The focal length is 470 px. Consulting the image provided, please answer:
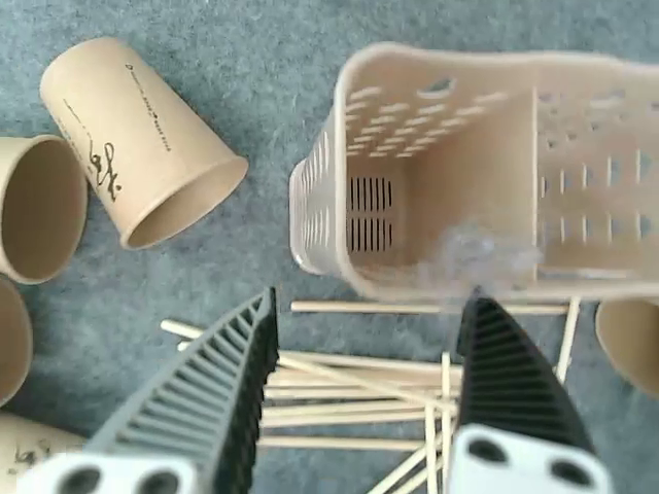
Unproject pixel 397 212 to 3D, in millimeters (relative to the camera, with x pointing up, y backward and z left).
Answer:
(18, -276, -46)

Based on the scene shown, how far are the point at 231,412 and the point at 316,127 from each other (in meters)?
0.207

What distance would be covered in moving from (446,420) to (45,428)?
0.729 feet

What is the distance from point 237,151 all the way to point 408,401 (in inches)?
7.07

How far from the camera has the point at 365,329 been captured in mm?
279

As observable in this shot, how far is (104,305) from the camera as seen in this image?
260mm

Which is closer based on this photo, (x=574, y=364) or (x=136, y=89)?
(x=136, y=89)

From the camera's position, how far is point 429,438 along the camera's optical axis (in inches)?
11.42

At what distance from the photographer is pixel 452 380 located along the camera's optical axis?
28.4 centimetres

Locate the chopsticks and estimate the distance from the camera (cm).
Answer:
(350, 391), 28.0 cm

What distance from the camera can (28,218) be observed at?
23.6cm

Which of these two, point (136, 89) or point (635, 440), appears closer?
point (136, 89)

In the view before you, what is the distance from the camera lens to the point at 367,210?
273 mm

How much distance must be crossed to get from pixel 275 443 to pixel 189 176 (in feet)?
0.557

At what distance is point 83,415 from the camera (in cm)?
26.6

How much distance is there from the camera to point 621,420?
308 mm

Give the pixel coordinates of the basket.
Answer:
[443,175]

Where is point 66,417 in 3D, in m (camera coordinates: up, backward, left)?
(-0.098, -0.265, 0.143)
